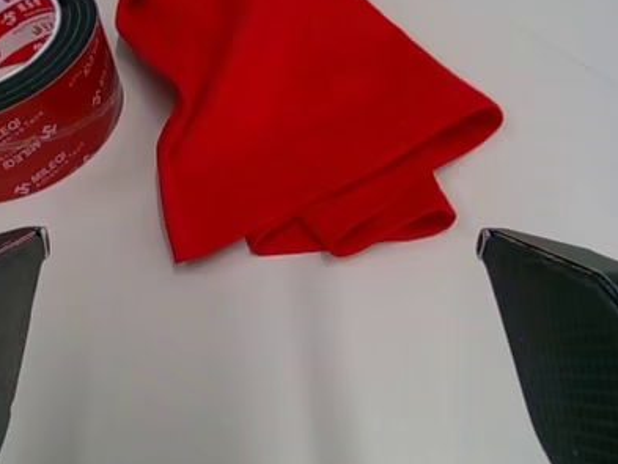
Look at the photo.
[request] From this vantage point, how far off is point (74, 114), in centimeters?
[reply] 23.5 cm
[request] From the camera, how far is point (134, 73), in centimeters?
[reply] 28.7 cm
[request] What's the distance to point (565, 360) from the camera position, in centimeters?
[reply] 8.3 cm
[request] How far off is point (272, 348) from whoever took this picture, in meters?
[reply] 0.204 m
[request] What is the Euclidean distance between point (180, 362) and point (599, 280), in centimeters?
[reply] 14.9 cm
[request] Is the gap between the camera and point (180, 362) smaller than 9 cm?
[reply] no
